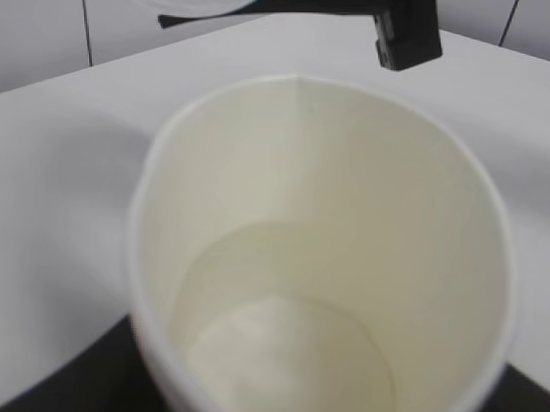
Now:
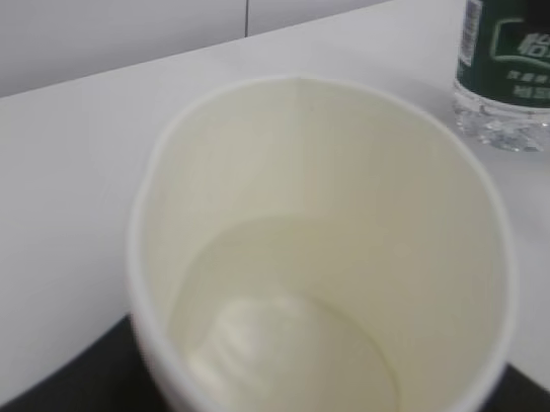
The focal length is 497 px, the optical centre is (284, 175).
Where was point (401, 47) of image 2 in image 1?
[258, 66]
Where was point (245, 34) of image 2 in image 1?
[89, 64]
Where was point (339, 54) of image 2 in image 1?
[191, 78]
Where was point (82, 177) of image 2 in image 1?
out of view
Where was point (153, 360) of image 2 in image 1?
on the gripper
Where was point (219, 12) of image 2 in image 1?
[51, 43]
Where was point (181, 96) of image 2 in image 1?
out of view
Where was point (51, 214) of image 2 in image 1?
out of view
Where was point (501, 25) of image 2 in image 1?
moved
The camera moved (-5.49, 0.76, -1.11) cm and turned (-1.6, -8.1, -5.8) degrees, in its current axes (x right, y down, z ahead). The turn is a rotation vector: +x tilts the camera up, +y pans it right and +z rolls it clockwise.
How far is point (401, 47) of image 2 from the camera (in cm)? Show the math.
In image 1: (258, 66)
Lens distortion: small
Without the rotation = (258, 66) rotated by (1.6, 8.1, 5.8) degrees = (340, 52)
Parallax in x = 340 - 401 = -61 px
Pixels from centre = 340 - 284 = 56 px
Depth = (focal length × move right - pixels from centre × move ahead) / parallax = (497 × (-5.49) - 56 × (-1.11)) / (-61) = (-2728.53 - (-62.16)) / (-61) = -2666.37 / (-61) = 43.7 cm
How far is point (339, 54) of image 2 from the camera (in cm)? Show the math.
In image 1: (191, 78)
Lens distortion: small
Without the rotation = (191, 78) rotated by (1.6, 8.1, 5.8) degrees = (273, 60)
Parallax in x = 273 - 339 = -66 px
Pixels from centre = 273 - 284 = -11 px
Depth = (focal length × move right - pixels from centre × move ahead) / parallax = (497 × (-5.49) - (-11) × (-1.11)) / (-66) = (-2728.53 - 12.21) / (-66) = -2740.74 / (-66) = 41.5 cm
